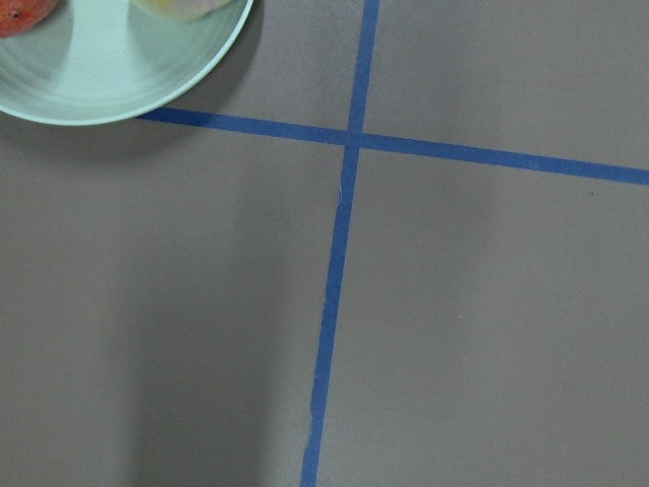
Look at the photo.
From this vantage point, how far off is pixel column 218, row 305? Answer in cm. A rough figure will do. 31 cm
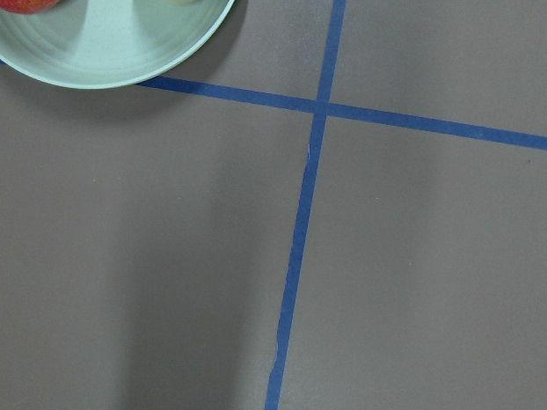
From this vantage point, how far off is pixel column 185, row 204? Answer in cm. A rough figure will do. 32 cm
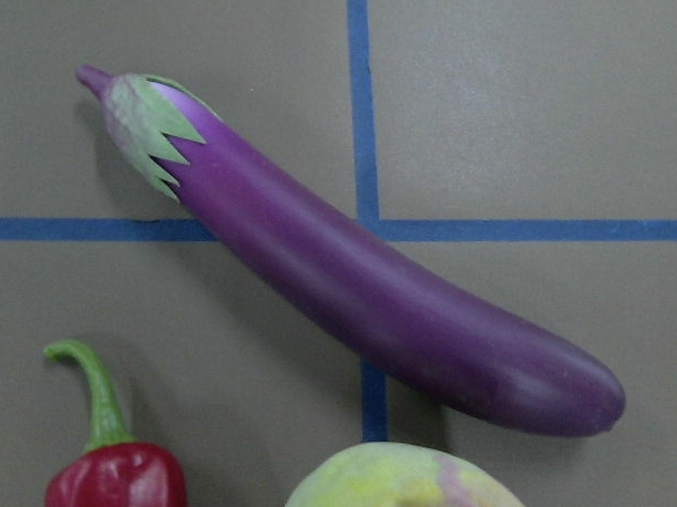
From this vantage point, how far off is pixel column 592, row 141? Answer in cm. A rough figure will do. 23 cm
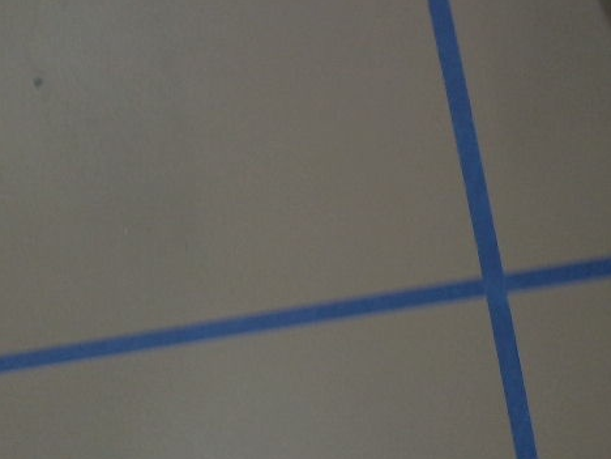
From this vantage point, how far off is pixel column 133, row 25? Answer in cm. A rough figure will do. 33 cm
